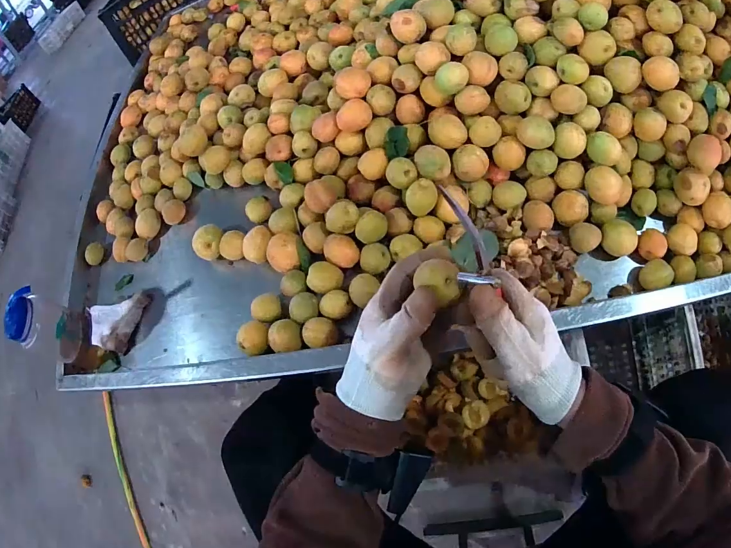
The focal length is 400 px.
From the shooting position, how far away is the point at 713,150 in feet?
1.126

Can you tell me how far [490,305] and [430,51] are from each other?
0.364 m

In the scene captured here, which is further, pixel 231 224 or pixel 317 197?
pixel 231 224

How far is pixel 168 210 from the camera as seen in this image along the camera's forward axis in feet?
2.004

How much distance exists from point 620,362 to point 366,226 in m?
0.684

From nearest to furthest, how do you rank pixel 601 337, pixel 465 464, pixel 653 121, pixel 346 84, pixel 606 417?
pixel 606 417, pixel 653 121, pixel 346 84, pixel 465 464, pixel 601 337

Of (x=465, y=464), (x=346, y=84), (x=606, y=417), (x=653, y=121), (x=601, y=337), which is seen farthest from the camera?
(x=601, y=337)

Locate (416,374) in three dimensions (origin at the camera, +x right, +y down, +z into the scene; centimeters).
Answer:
(4.3, 8.8, 33.6)

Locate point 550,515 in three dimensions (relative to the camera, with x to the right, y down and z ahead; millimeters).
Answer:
(346, 495, 626)

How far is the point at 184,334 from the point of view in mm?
569

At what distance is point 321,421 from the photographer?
0.325m

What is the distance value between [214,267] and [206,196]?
13.1cm

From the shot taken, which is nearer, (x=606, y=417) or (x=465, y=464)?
(x=606, y=417)

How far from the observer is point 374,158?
0.497 m

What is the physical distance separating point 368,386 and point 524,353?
5.02 inches

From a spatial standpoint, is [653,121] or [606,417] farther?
[653,121]

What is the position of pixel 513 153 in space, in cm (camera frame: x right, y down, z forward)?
(18.0, -15.4, 45.6)

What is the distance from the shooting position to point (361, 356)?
31.5 centimetres

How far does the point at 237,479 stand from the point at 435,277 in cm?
31.4

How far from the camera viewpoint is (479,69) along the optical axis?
1.433 feet

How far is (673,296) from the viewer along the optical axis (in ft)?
1.196

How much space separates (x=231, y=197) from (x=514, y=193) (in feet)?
1.470

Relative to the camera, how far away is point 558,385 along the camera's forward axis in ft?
0.840
